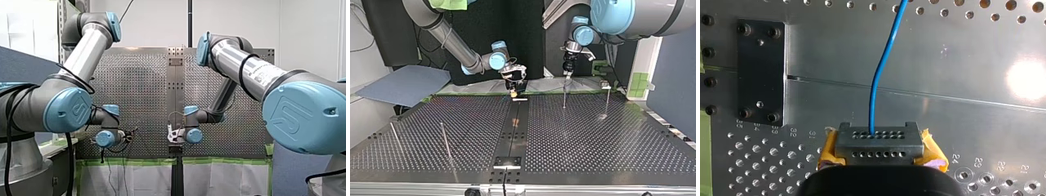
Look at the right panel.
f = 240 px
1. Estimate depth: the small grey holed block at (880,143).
4.7 in
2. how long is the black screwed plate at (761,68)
3.9 in
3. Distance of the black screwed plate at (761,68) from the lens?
9.3 in
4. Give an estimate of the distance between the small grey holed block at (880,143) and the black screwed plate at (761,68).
6.7 in
